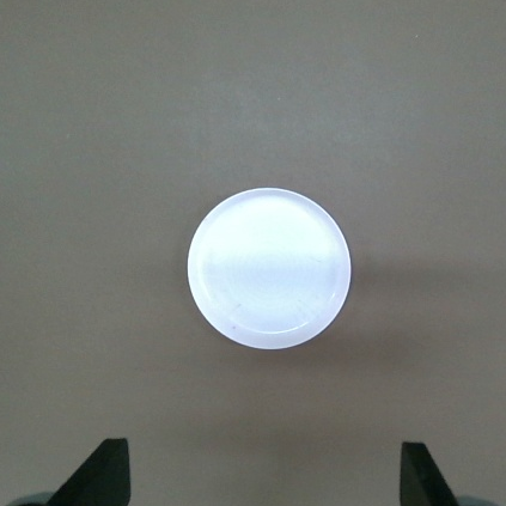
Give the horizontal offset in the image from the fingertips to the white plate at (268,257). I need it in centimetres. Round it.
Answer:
About 2 cm left, I think.
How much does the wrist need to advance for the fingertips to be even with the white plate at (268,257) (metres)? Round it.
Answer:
Still 0.38 m.
